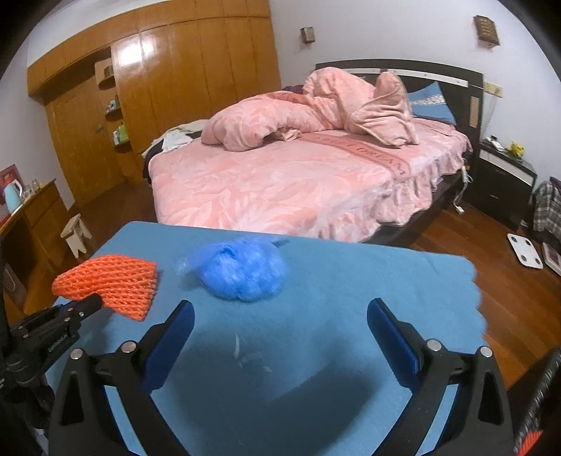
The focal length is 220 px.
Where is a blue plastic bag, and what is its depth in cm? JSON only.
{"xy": [244, 268], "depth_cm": 18.5}
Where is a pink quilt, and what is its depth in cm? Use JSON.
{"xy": [308, 187], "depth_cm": 49.1}
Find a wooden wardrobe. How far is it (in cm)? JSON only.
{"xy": [162, 81], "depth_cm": 183.9}
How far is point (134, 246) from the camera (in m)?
0.30
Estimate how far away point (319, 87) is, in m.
0.90
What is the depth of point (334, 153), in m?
0.66
